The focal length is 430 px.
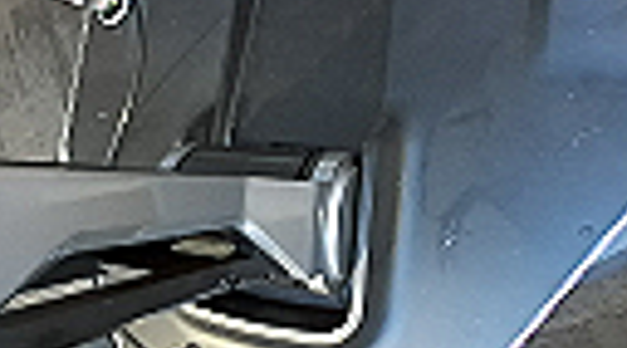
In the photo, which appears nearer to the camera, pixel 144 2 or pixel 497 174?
pixel 497 174

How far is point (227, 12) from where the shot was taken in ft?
1.686

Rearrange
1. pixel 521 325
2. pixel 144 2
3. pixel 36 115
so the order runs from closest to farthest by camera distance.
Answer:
pixel 521 325
pixel 144 2
pixel 36 115

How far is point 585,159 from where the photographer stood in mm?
343

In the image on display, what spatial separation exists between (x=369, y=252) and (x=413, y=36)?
0.701 feet

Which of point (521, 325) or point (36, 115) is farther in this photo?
point (36, 115)

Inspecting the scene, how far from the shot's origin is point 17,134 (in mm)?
1038

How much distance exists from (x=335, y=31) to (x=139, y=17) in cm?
26.1

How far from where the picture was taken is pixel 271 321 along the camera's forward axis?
16.37 inches

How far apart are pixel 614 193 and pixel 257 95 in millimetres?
362

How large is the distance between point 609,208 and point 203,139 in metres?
0.404

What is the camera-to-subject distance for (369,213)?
0.387 metres

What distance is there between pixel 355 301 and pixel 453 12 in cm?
28.6

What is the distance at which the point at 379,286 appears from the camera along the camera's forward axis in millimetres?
376

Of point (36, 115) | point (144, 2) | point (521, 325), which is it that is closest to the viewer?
point (521, 325)

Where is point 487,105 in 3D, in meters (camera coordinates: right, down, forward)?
(0.155, -0.061, 0.377)

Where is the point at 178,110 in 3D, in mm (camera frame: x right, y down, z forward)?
(-158, -75, 515)

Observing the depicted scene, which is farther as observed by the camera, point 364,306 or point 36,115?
point 36,115

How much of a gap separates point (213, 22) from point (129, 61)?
4.86 inches

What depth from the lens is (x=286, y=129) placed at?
1.561 feet

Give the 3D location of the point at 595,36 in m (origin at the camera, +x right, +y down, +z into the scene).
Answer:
(0.241, -0.117, 0.358)

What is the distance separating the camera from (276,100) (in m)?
0.486

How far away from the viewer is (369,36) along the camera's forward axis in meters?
0.450
